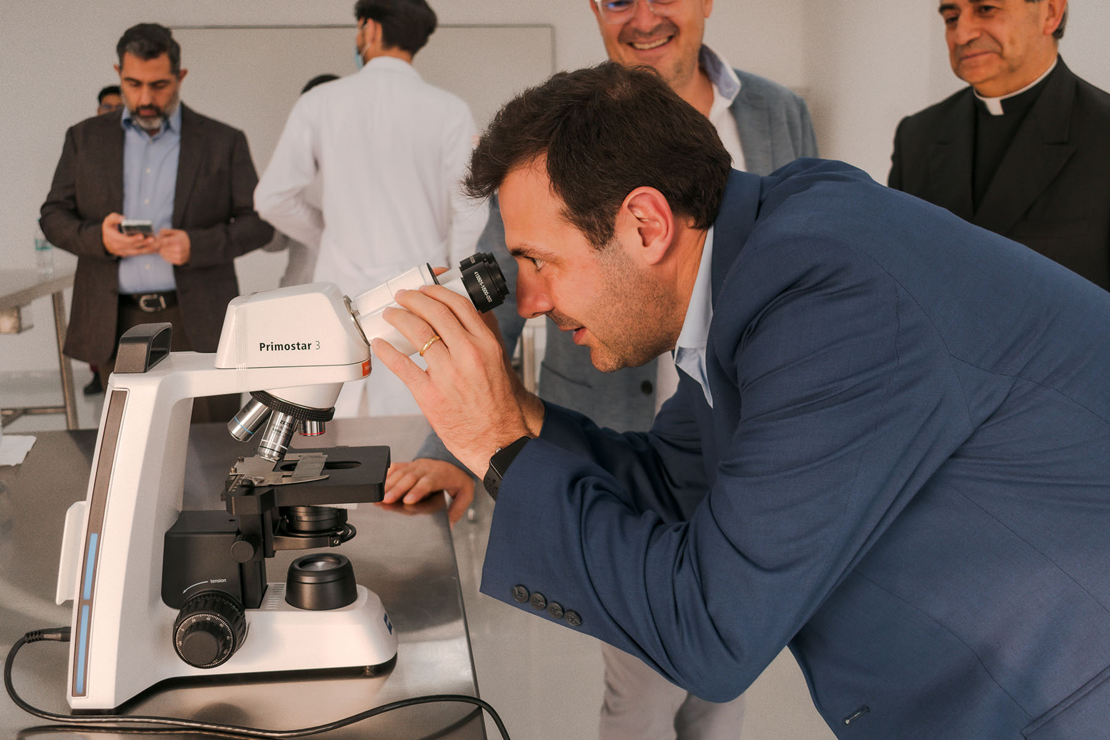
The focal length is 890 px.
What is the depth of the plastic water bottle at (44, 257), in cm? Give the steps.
Endpoints: (41, 232), (46, 276)
Real size: about 20.6 cm
Size in the image = sqrt((46 - 41)^2 + (276 - 232)^2) = 44 px
Depth = focal length * real size / size in the image = 890 * 20.6 / 44 = 416.7 cm
